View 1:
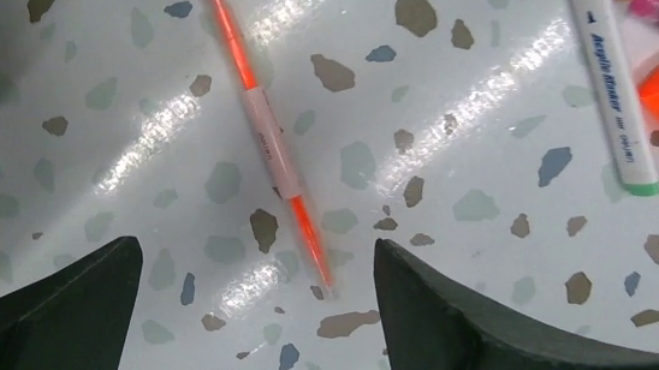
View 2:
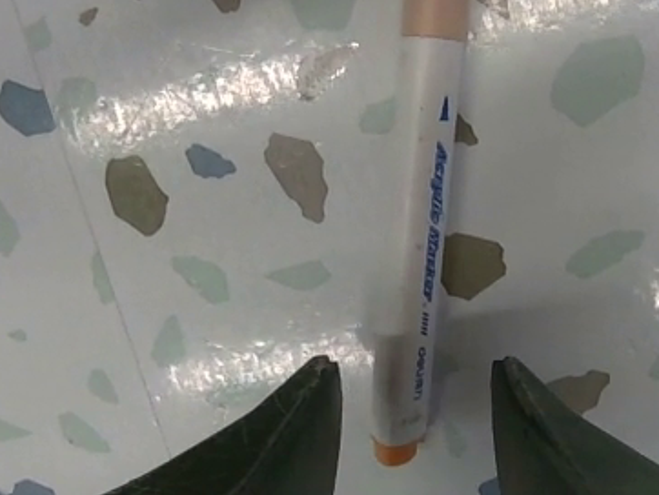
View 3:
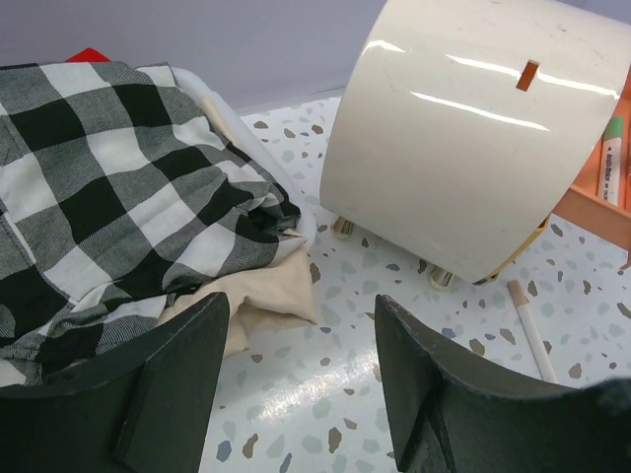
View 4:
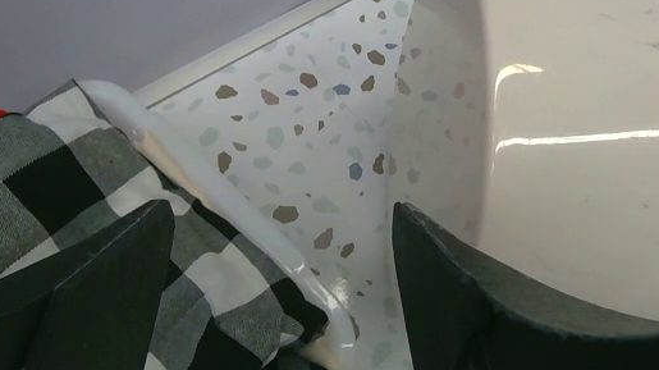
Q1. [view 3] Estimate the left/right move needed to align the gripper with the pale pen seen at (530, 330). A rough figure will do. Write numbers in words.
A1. twenty-three centimetres right

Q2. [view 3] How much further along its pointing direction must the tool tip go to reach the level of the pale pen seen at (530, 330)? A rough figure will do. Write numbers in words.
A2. twelve centimetres

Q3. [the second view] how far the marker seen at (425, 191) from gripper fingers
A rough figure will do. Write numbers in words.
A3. four centimetres

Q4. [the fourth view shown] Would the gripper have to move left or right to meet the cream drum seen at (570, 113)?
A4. right

